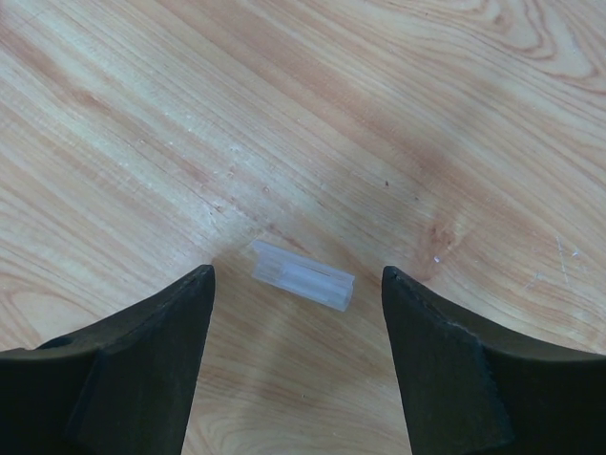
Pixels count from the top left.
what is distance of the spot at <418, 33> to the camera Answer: 15.4cm
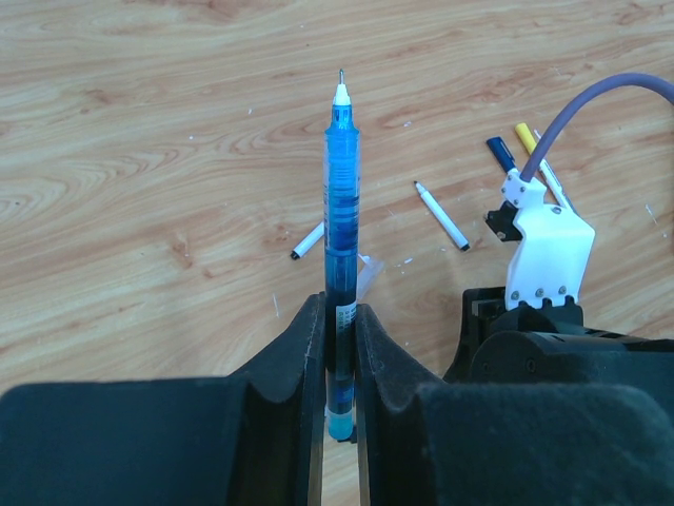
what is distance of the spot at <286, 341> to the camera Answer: 10.3cm
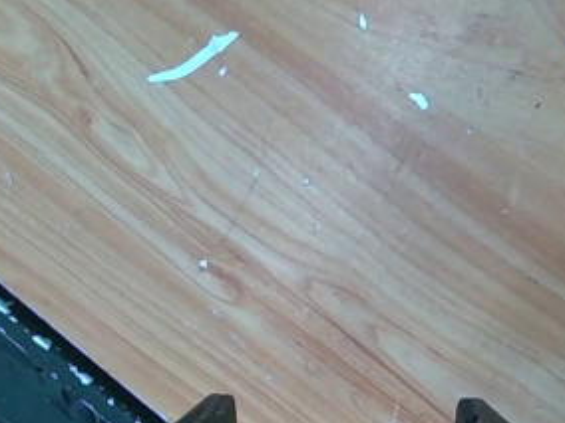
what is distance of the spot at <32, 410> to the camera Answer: 29.2cm
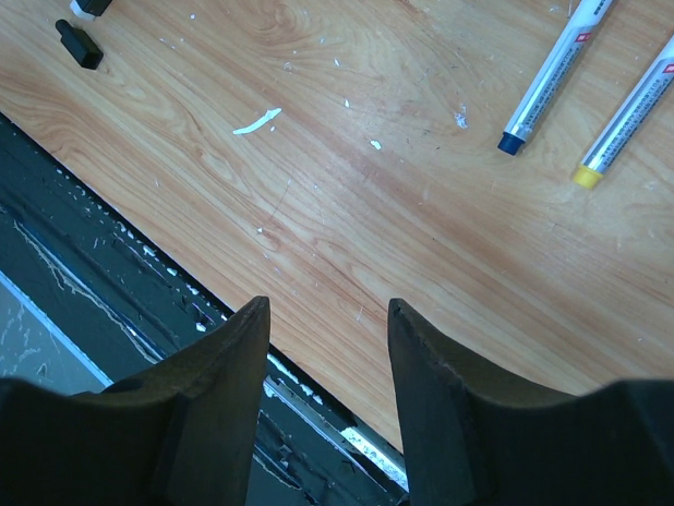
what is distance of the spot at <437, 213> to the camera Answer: 21.3cm
